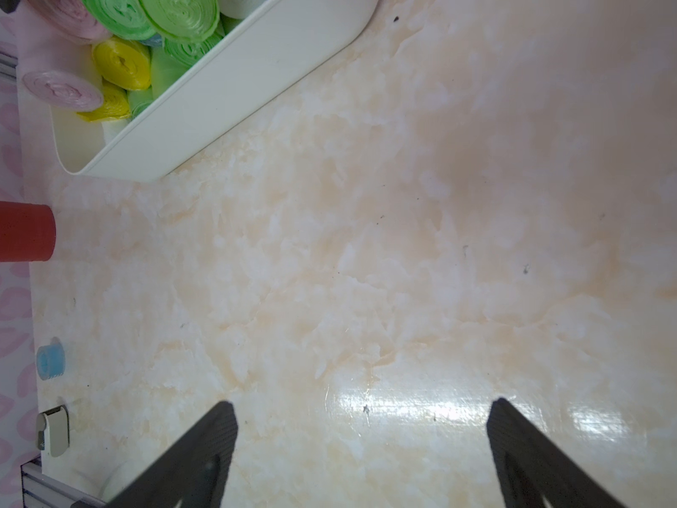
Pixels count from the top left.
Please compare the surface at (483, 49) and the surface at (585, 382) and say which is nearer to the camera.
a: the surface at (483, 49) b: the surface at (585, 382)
b

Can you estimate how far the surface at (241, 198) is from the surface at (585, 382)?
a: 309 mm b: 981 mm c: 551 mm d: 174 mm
a

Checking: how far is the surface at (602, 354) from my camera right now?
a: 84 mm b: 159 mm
b

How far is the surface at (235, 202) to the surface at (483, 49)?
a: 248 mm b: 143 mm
a

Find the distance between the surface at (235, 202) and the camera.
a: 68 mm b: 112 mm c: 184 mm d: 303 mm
d

